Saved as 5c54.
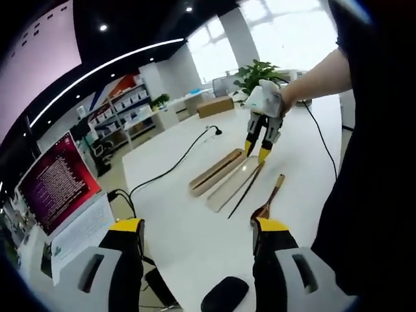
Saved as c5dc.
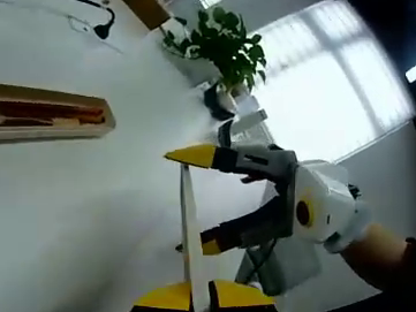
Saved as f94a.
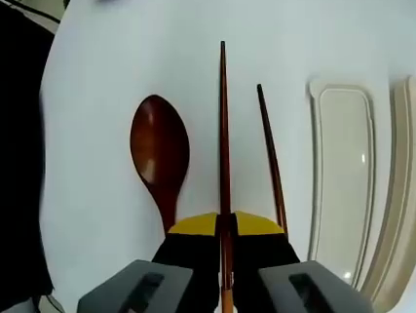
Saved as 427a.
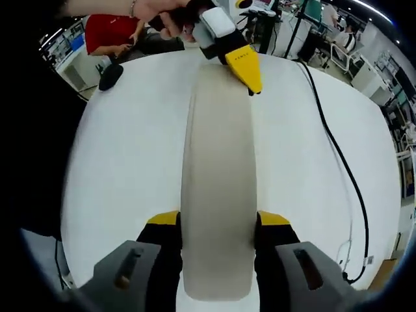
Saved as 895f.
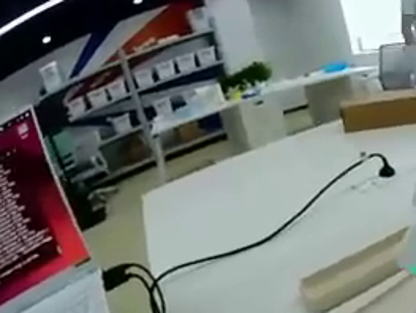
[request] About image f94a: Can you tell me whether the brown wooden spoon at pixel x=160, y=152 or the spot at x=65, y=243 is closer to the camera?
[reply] brown wooden spoon at pixel x=160, y=152
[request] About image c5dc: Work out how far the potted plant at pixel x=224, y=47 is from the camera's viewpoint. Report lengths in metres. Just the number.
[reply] 0.962
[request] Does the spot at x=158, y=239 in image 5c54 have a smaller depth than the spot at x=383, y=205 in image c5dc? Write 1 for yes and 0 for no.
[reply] 1
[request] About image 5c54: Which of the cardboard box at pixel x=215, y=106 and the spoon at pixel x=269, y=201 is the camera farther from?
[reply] cardboard box
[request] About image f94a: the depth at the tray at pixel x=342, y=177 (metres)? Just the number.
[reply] 0.127
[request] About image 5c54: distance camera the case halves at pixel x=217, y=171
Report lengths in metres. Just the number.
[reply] 0.456
